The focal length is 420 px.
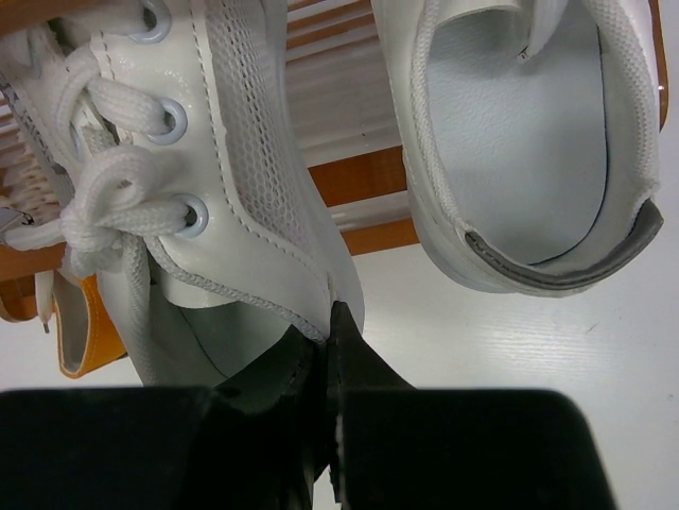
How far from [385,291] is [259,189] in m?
0.26

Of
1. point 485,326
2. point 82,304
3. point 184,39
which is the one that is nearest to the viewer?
point 184,39

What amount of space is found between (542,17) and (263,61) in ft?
0.23

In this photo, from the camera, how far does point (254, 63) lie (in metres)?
0.10

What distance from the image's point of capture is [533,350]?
34.1cm

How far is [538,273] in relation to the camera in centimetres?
10.4

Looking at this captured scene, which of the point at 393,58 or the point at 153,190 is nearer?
the point at 153,190

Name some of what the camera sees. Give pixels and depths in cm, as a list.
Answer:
- table [509, 361]: 34.6 cm
- laced white sneaker [265, 159]: 10.3 cm

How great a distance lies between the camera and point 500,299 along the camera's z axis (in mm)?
339

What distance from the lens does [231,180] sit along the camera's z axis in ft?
0.31

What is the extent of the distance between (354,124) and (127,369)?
31.9 centimetres

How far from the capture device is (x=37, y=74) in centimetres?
9.1

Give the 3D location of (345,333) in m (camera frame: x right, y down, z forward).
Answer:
(0.001, 0.020, 0.110)

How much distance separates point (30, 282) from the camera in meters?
0.41

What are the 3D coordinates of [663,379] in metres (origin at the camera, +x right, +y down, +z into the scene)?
(0.255, 0.096, 0.328)

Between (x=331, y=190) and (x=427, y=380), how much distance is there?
23.0 cm

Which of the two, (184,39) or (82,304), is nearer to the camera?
(184,39)

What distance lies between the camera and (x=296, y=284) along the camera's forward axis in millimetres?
111
